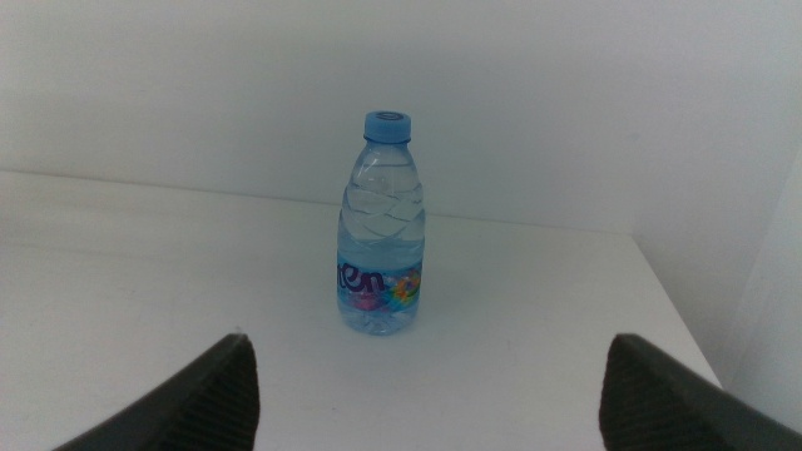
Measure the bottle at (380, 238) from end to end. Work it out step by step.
Real size: about 16.8 cm
Edge pixels: (380, 112), (380, 335)
Apparent size = 335 - 112 = 223 px
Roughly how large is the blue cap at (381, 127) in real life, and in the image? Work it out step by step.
Real size: about 3.0 cm
Edge pixels: (365, 127), (410, 127)
Apparent size = 410 - 365 = 45 px
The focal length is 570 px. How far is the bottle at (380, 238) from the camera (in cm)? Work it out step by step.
Depth = focal length * real size / apparent size = 570 * 16.8 / 223 = 42.9 cm
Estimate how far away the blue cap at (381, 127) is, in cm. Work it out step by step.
Depth = focal length * real size / apparent size = 570 * 3.0 / 45 = 38.0 cm
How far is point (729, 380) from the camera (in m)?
0.68
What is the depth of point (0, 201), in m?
0.59
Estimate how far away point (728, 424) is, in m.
0.08
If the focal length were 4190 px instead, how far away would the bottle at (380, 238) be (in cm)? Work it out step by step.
Depth = focal length * real size / apparent size = 4190 * 16.8 / 223 = 315.7 cm
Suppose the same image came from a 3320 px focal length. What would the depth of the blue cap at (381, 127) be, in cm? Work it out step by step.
Depth = focal length * real size / apparent size = 3320 * 3.0 / 45 = 221.3 cm
